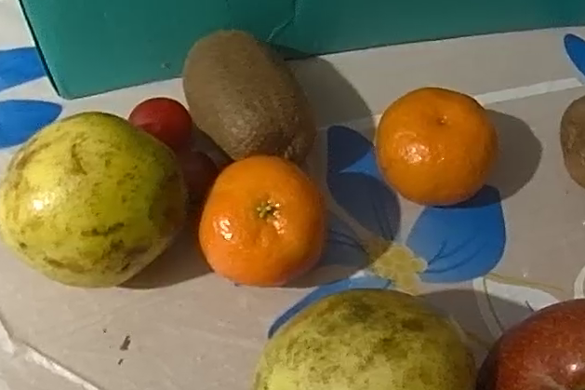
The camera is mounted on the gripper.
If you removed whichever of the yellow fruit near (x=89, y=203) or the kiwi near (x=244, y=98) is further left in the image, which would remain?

the kiwi

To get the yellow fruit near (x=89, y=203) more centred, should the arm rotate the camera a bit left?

yes

